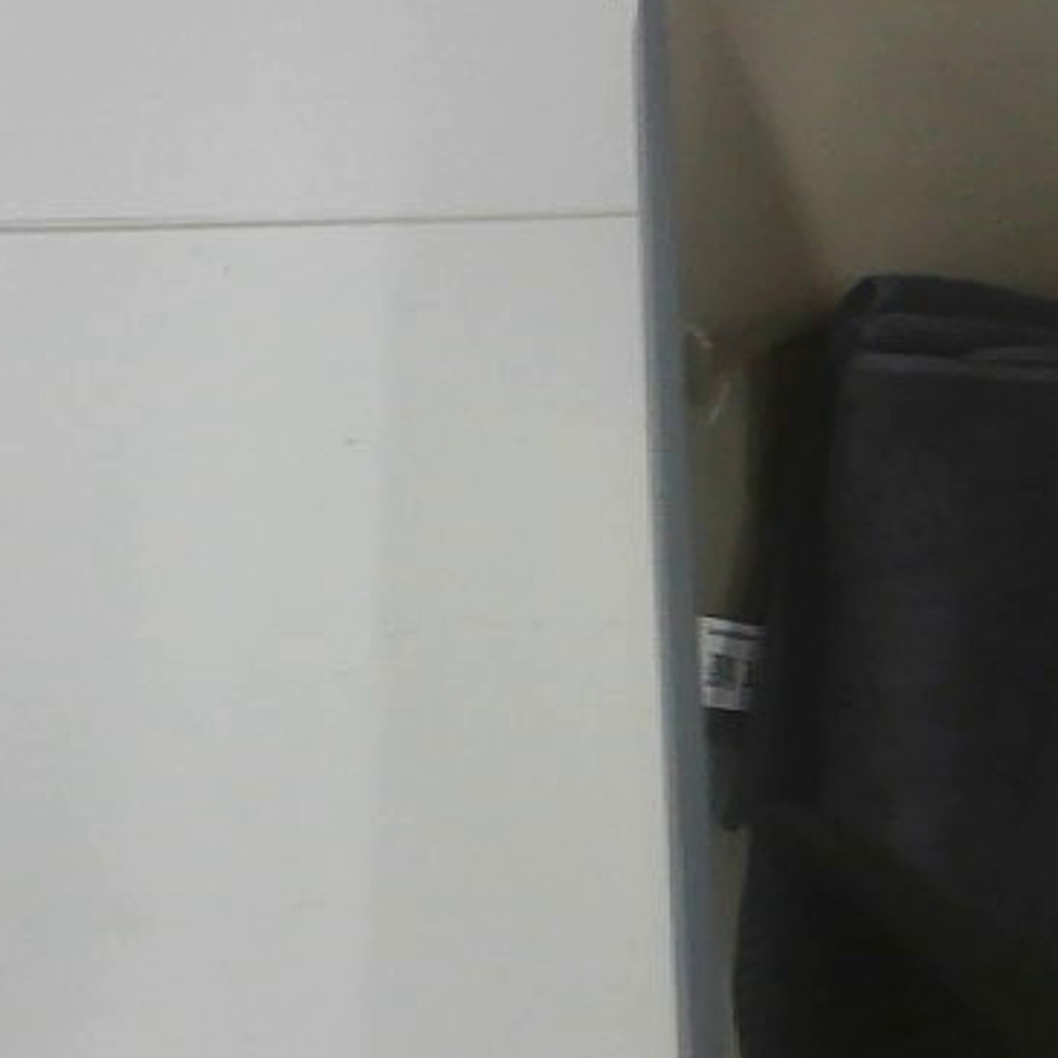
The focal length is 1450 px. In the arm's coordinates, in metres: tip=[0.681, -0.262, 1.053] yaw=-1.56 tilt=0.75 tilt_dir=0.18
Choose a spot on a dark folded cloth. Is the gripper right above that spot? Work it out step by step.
Dark folded cloth: pixel (1021, 595)
Spot straight below the gripper: (476, 1053)
Offset right in the image ≈ 0.152 m
Offset up in the image ≈ 0.112 m
Image right, in the arm's axes = (cos(yaw), sin(yaw)) = (cos(-1.56), sin(-1.56)) = (0.011, -1.000)
Image up, in the arm's axes = (-sin(yaw), cos(yaw)) = (1.000, 0.011)
Move = offset right · image right + offset up · image up = 0.152 · (0.011, -1.000) + 0.112 · (1.000, 0.011) = (0.114, -0.151) m
Target = tip + move = (0.681, -0.262) + (0.114, -0.151) = (0.795, -0.413) m
Length of the move = √(0.114² + (-0.151)²) = 0.189 m
Lined up (within 0.02 m)? 0.189 ≥ 0.02, so no
